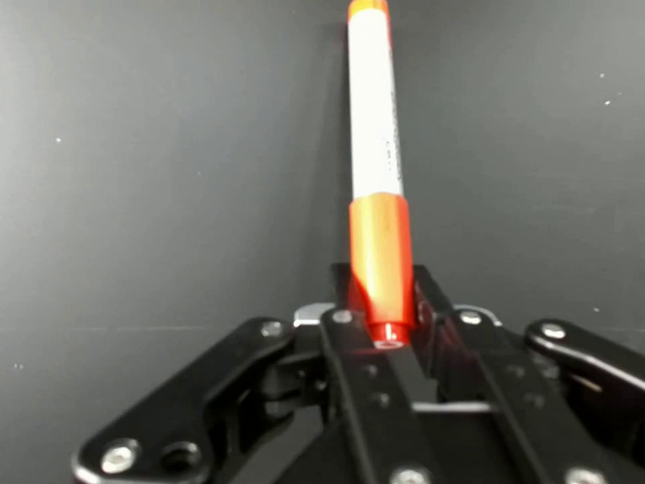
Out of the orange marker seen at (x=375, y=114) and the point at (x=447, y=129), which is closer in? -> The orange marker seen at (x=375, y=114).
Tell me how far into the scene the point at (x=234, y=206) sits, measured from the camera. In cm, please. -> About 18.8 cm.
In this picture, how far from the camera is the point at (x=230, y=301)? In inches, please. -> About 7.2 in.
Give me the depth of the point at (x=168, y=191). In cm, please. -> About 18.3 cm.
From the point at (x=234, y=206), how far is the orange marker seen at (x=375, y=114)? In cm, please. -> About 6.3 cm.
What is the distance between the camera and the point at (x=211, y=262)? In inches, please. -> About 7.2 in.
